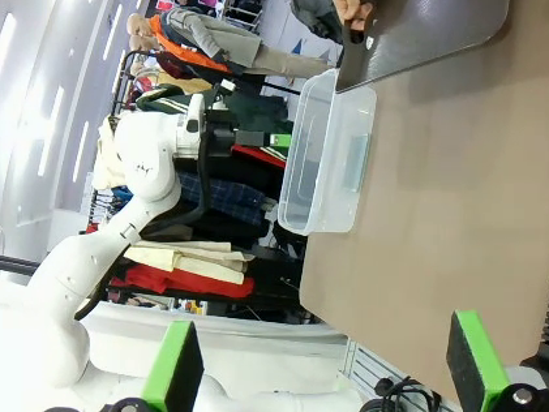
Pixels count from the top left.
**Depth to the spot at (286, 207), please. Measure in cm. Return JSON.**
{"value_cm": 101}

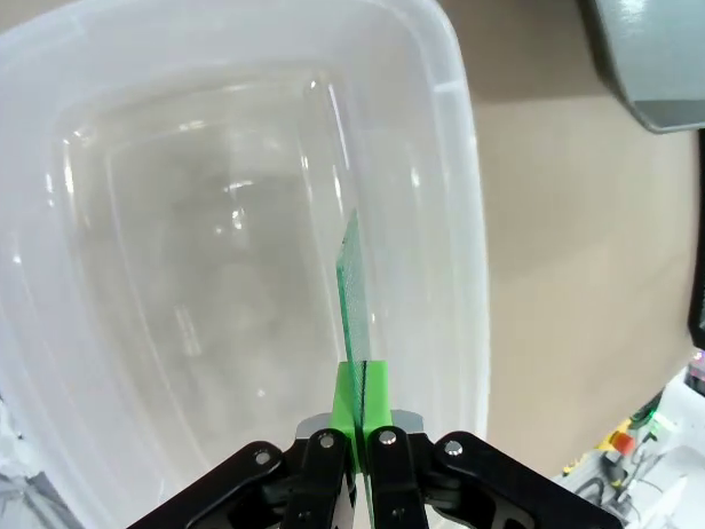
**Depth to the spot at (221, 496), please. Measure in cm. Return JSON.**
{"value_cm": 8}

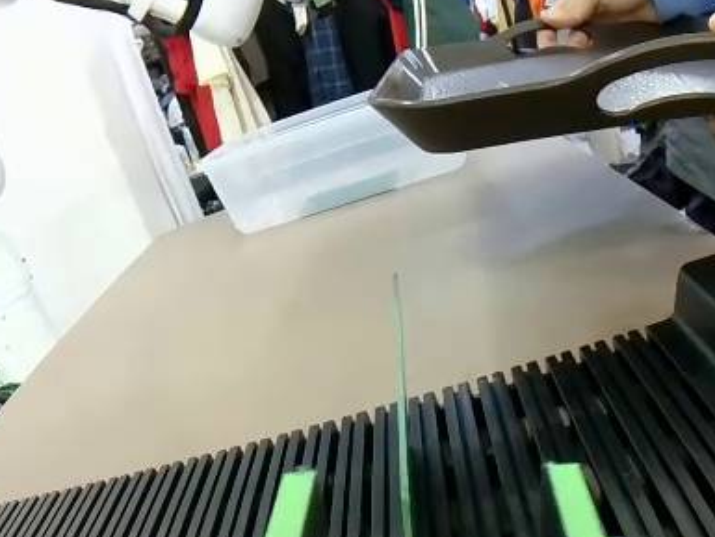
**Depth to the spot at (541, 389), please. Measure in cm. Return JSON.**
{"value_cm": 27}

